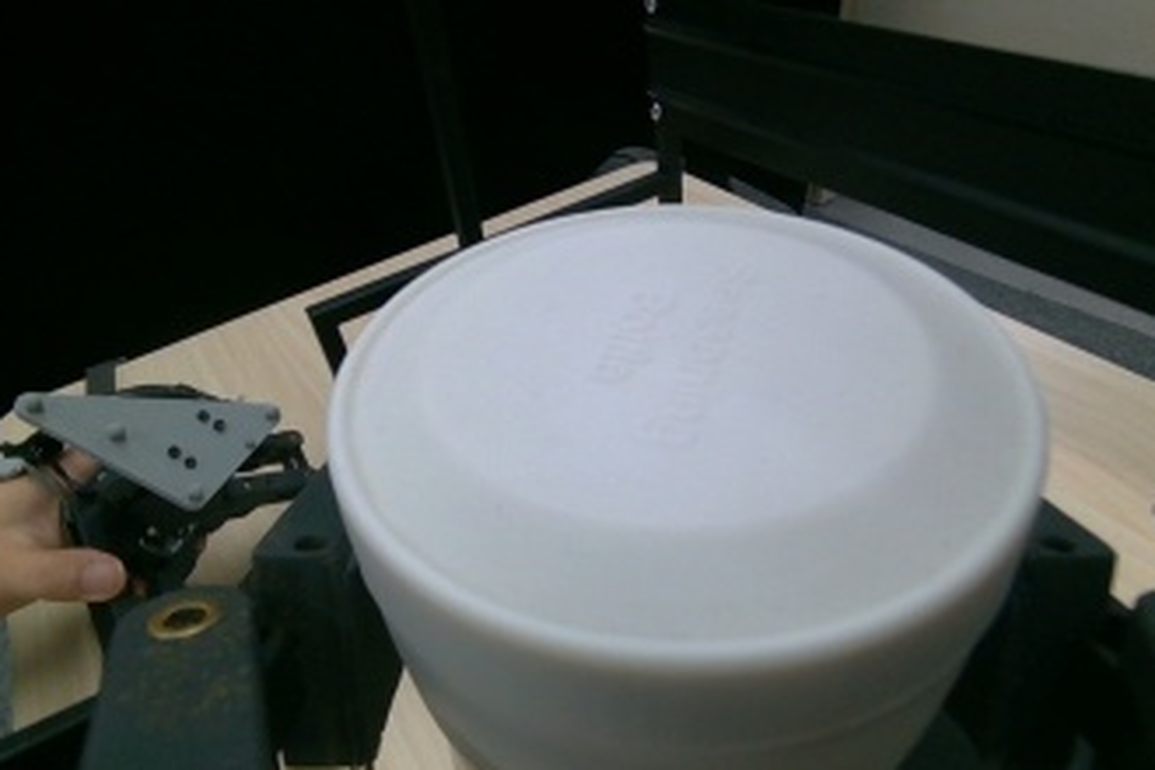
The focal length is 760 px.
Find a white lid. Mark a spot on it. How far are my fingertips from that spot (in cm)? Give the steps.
Where the fingertips would meet: pixel (636, 463), depth ≈ 11.2 cm
White lid: pixel (694, 421), depth ≈ 6.6 cm
Forward = object depth - fingertip depth = 6.6 - 11.2 = -4.6 cm
Right of the fingertips ≈ 0.1 cm
Down from the fingertips ≈ -0.6 cm
Total distance = sqrt(forward^2 + right^2 + down^2) = sqrt((-4.6)^2 + 0.1^2 + (-0.6)^2) = 4.6 cm
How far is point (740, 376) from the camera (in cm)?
7.0
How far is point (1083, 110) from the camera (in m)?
0.202
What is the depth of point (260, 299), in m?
1.404
